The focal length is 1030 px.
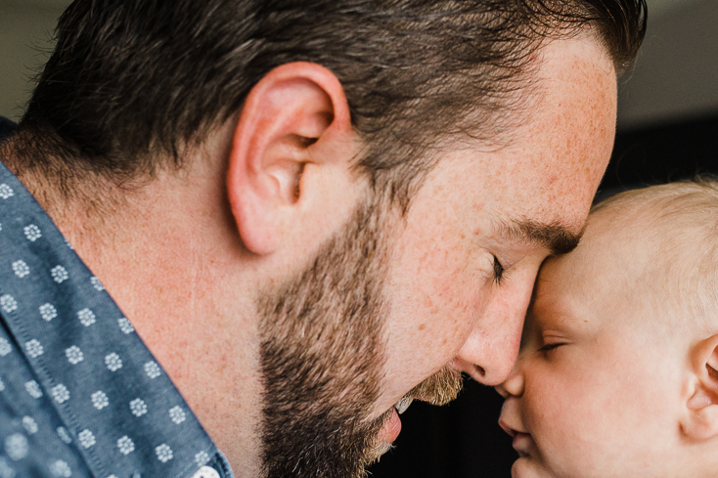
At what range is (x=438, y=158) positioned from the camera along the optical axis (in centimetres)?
69

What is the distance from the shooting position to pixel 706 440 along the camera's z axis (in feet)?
2.57

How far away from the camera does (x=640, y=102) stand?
3511 millimetres

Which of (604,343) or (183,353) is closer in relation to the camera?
(183,353)

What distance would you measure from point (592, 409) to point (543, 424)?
0.04 metres

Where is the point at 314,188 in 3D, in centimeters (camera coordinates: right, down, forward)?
(-3, -3, 68)

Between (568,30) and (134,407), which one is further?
(568,30)

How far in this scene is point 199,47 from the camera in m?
0.67

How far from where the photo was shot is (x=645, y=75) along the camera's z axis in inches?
136

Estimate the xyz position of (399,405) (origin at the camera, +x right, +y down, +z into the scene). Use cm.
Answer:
(3, 12, 77)

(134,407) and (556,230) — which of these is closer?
(134,407)

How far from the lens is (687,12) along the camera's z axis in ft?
10.9

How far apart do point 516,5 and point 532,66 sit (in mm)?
43

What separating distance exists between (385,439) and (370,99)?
0.26 m

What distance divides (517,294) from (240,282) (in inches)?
8.9

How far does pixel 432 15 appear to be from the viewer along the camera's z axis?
2.22 ft

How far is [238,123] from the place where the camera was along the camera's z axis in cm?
66

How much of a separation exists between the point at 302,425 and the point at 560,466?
0.22 m

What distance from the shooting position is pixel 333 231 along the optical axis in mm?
679

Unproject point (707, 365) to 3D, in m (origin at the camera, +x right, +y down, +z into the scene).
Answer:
(0.27, 0.10, 0.78)

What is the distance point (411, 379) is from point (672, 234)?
0.25 m
